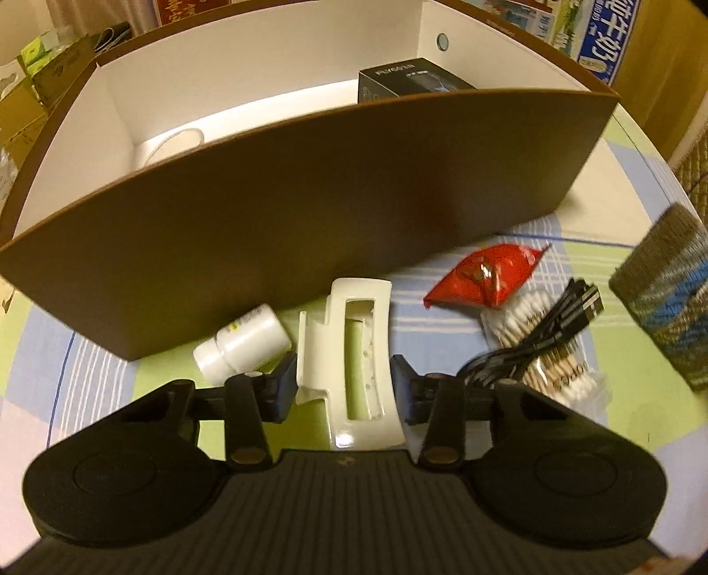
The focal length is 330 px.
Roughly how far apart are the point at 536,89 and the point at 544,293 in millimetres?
113

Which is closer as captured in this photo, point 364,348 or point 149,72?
point 364,348

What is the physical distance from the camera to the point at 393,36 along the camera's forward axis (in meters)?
0.287

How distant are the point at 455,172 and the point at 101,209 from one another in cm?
14.3

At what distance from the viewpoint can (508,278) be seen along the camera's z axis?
0.144 metres

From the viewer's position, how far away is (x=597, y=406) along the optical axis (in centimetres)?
14.8

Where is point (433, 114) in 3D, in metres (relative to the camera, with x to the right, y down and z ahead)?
(0.031, -0.061, 0.105)

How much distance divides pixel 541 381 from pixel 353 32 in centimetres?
34.9

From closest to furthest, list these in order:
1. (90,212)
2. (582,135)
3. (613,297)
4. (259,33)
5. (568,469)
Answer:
(568,469)
(90,212)
(582,135)
(613,297)
(259,33)

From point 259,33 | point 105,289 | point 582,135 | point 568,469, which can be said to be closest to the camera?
point 568,469

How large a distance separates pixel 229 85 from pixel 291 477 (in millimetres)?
341

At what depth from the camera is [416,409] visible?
0.098m

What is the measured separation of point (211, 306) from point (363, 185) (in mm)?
95

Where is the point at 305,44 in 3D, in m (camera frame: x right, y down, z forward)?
(-0.041, -0.239, 0.266)

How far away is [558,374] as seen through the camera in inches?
5.89

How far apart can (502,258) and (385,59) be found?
0.957ft

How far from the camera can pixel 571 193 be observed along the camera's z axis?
9.59 inches

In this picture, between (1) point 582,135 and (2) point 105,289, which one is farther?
(1) point 582,135

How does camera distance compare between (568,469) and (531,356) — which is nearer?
(568,469)

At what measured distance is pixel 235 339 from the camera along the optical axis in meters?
0.156

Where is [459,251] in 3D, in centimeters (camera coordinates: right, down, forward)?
(7.5, -2.1, 21.2)

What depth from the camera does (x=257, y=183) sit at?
0.104 meters

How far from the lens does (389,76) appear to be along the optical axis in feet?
0.817
